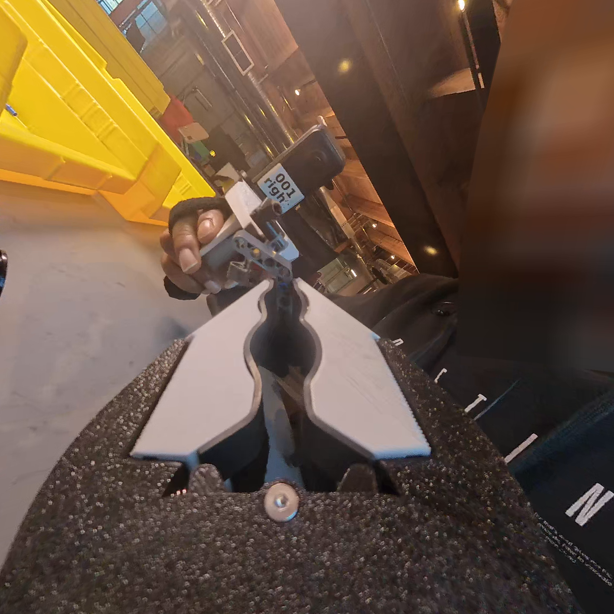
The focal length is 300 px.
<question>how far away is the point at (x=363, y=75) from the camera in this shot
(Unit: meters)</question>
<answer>about 3.57 m</answer>
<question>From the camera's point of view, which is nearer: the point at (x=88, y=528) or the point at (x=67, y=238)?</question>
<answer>the point at (x=88, y=528)</answer>
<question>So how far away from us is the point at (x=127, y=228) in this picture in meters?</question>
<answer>about 0.37 m</answer>
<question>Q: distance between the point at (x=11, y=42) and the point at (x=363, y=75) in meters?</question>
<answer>about 4.34 m</answer>
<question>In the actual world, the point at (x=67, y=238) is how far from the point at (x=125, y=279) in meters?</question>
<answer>about 0.05 m</answer>
